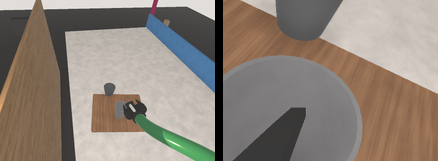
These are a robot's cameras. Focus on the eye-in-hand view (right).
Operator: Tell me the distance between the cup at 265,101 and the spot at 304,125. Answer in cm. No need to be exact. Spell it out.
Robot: Four centimetres.
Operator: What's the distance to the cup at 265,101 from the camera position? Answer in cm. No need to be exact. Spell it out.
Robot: Nineteen centimetres.
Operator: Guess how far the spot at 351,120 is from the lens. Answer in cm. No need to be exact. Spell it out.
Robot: Sixteen centimetres.
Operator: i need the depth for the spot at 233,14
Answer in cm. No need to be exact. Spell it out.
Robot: Thirty-three centimetres.
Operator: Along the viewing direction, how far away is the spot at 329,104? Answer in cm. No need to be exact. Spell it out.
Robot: Eighteen centimetres.
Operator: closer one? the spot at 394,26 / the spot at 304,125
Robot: The spot at 304,125.
